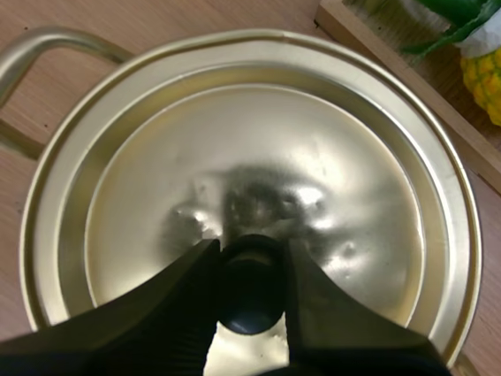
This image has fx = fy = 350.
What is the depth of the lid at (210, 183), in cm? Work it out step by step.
True size ≈ 15.8 cm
Endpoints: (38, 168), (475, 207)
Apparent size = √((475 - 38)² + (207 - 168)²) = 439 px
Distance from the camera = focal length × true size / apparent size = 350 × 15.8 / 439 = 12.6 cm
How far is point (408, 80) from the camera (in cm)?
17.3
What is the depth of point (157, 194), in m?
0.134
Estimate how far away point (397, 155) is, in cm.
13.0
